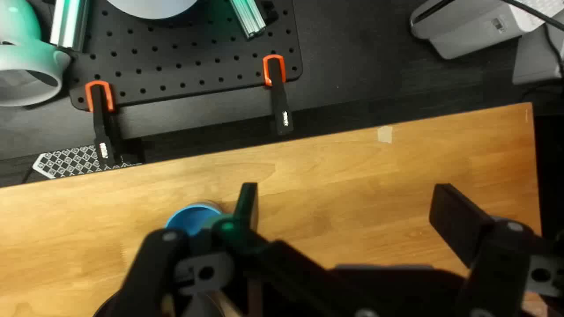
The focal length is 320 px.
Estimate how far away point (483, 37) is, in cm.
97.3
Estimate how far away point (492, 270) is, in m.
0.09
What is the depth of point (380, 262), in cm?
50.0
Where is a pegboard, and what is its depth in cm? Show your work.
Position in the image: (163, 62)
Edge pixels: (74, 56), (297, 34)
Span in the image = √((297 − 74)² + (56 − 34)²) = 224 px
Real span ≈ 28.8 cm
Depth = focal length × real span ÷ span in the image = 320 × 28.8 ÷ 224 = 41.1 cm
